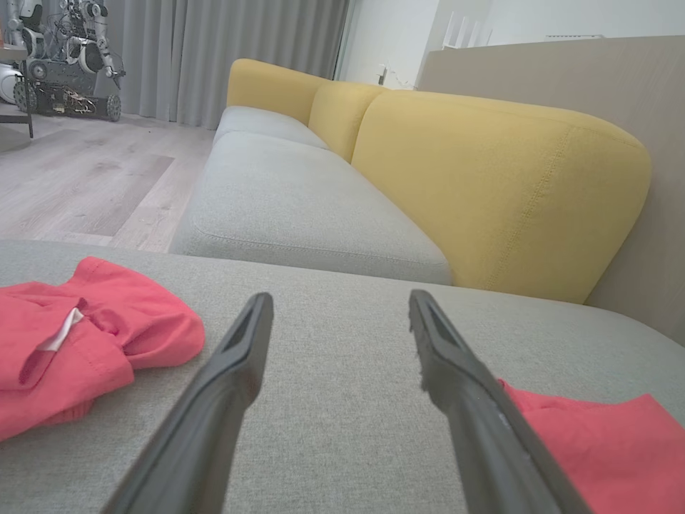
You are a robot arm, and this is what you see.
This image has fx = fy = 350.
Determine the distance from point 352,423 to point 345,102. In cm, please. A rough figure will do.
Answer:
Approximately 179 centimetres
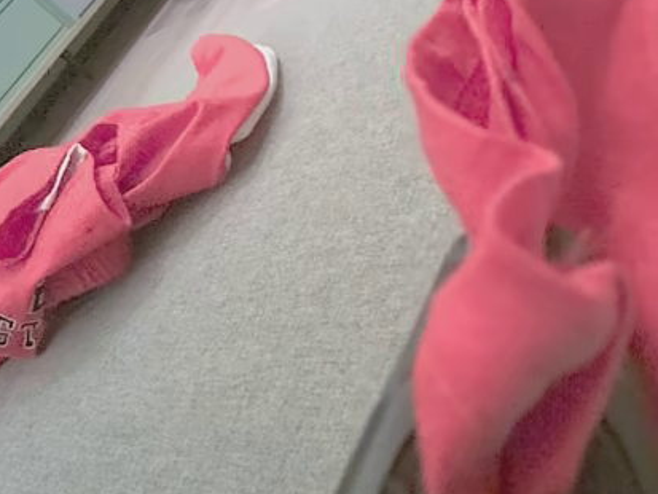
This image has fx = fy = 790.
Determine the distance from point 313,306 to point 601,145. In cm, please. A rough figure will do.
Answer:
Approximately 17 centimetres
